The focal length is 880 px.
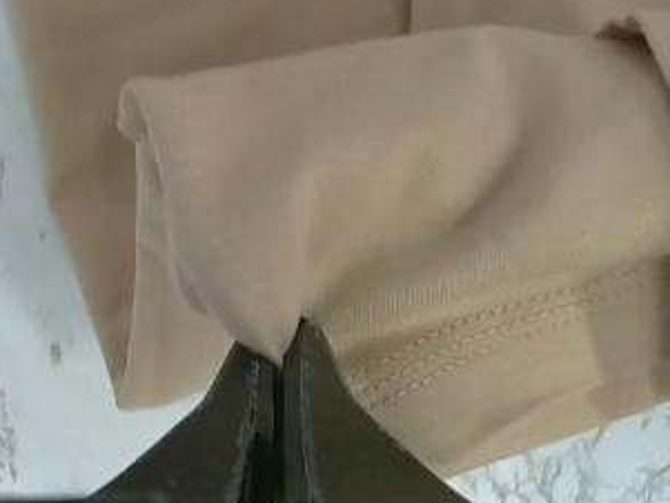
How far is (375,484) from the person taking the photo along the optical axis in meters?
0.084

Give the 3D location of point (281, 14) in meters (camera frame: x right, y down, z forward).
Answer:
(-0.017, -0.073, 0.268)

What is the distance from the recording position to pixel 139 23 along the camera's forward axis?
0.837 ft

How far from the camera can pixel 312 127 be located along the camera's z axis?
13.5 cm

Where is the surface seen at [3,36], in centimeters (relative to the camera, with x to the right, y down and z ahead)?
(-9.6, -6.2, 24.7)

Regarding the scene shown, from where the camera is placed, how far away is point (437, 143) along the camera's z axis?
14.7 centimetres

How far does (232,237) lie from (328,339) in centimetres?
3.3

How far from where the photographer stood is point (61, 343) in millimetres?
264

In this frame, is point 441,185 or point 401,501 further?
point 441,185

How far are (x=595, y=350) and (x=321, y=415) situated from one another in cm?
9.9

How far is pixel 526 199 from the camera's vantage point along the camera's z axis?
161mm

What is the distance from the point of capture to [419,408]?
6.81 inches

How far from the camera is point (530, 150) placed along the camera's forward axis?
0.535ft

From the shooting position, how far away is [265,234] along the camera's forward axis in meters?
0.130

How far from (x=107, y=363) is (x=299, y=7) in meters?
0.124

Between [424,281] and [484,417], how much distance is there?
3.8cm

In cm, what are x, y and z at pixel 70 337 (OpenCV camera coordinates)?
(-8.2, 2.6, 26.5)

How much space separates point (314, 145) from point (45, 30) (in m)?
0.146

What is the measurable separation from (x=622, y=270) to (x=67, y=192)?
15.9 cm
